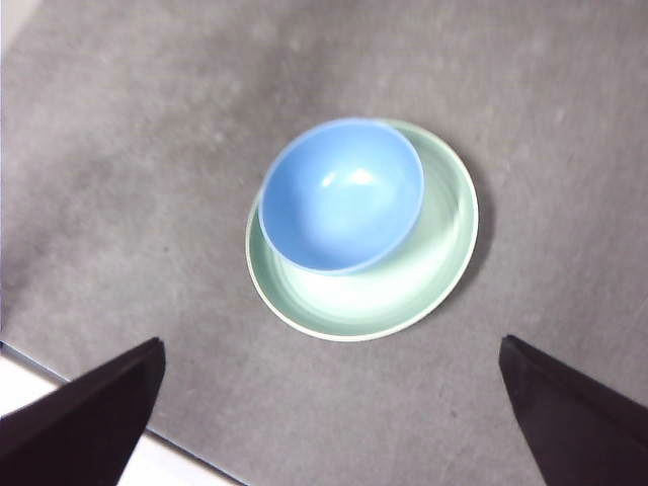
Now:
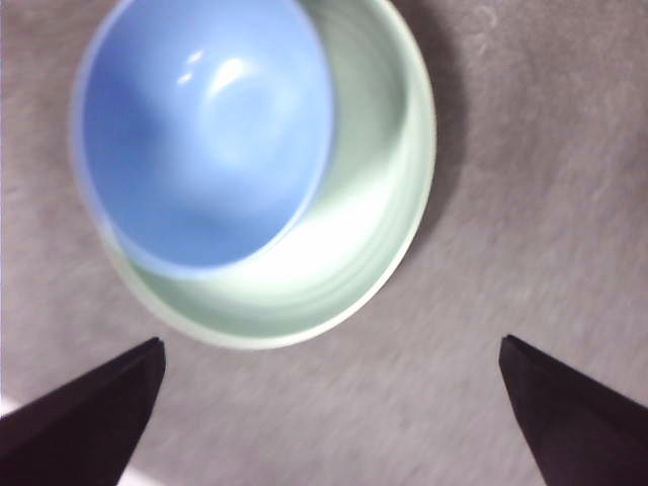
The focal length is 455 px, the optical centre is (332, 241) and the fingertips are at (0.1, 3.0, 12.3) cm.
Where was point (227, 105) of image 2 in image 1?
[347, 200]
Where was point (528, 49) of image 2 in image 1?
[529, 182]
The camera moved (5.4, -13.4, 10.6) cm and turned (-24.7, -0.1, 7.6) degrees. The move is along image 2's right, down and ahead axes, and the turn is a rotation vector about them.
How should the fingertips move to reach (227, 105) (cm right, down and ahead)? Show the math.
In image 1: (347, 200)
Lens distortion: small
Corrected for the turn = (347, 200) rotated by (24.7, 0.1, -7.6) degrees = (329, -22)
Shift in y = -22 − 105 = -127 px
Pixels from centre = -22 − 241 = -263 px
Depth = (focal length × move down − pixels from centre × move ahead) / shift = (455 × (-13.4) − (-263) × 10.6) / (-127) = (-6097 − (-2787.8)) / (-127) = -3309.2 / (-127) = 26.1 cm
Right of the camera = (x − centre x) × depth / focal length = (227 − 332) × 26.1 / 455 = -6.0 cm
Down from the camera = (y − centre y) × depth / focal length = (105 − 241) × 26.1 / 455 = -7.8 cm
Offset = (right, down, depth) − fingertips = (-6.0, -7.8, 26.1) − (0.1, 3.0, 12.3) = (-6.1, -10.8, 13.8) cm
Between the fingers? no
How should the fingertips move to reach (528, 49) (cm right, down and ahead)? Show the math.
In image 1: (529, 182)
Lens distortion: small
Corrected for the turn = (529, 182) rotated by (24.7, 0.1, -7.6) degrees = (541, -77)
Shift in y = -77 − 49 = -126 px
Pixels from centre = -77 − 241 = -318 px
Depth = (focal length × move down − pixels from centre × move ahead) / shift = (455 × (-13.4) − (-318) × 10.6) / (-126) = (-6097 − (-3370.8)) / (-126) = -2726.2 / (-126) = 21.6 cm
Right of the camera = (x − centre x) × depth / focal length = (528 − 332) × 21.6 / 455 = 9.3 cm
Down from the camera = (y − centre y) × depth / focal length = (49 − 241) × 21.6 / 455 = -9.1 cm
Offset = (right, down, depth) − fingertips = (9.3, -9.1, 21.6) − (0.1, 3.0, 12.3) = (9.2, -12.1, 9.3) cm
Between the fingers? no
